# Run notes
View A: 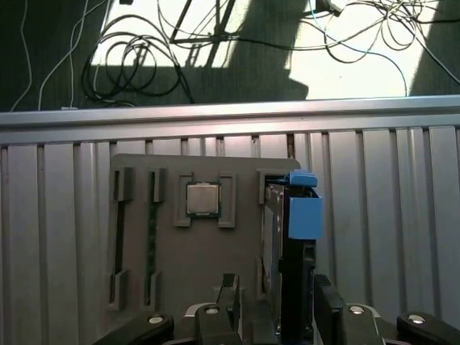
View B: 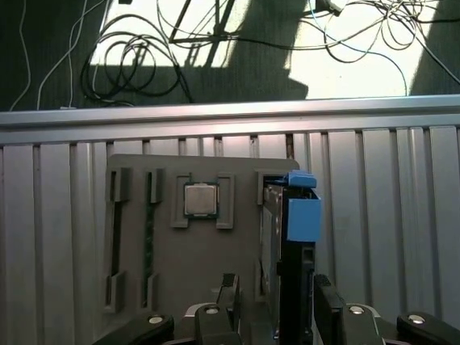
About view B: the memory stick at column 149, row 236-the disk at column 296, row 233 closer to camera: the disk
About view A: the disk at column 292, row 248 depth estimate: 8.0 inches
